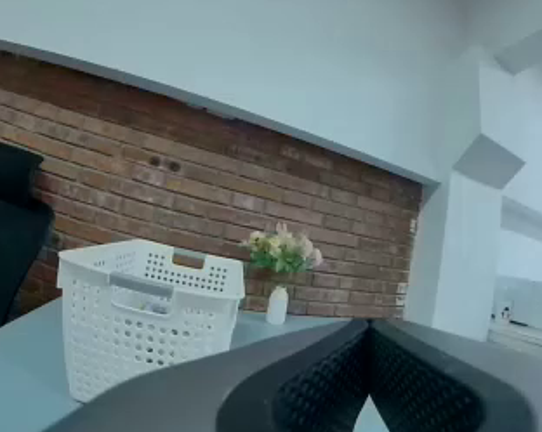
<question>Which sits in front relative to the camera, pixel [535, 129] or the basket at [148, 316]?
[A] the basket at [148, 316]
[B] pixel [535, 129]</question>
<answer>[A] the basket at [148, 316]</answer>
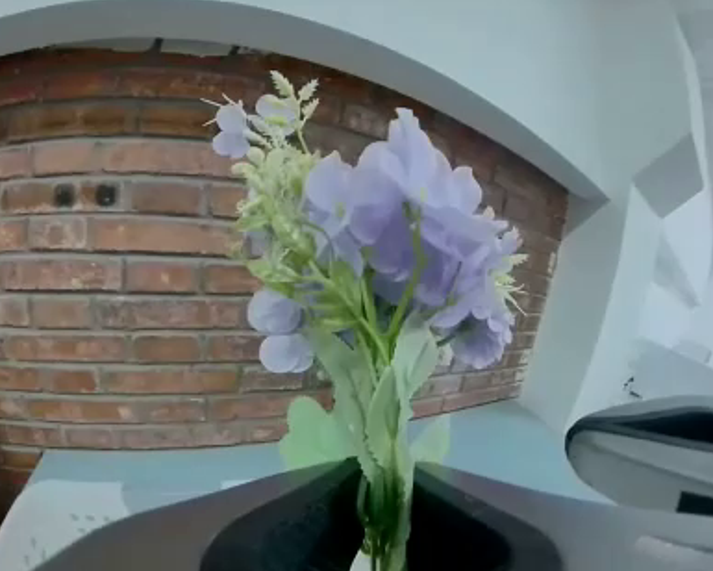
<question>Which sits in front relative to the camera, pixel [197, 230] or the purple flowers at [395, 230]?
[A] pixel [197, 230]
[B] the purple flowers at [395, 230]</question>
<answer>[B] the purple flowers at [395, 230]</answer>
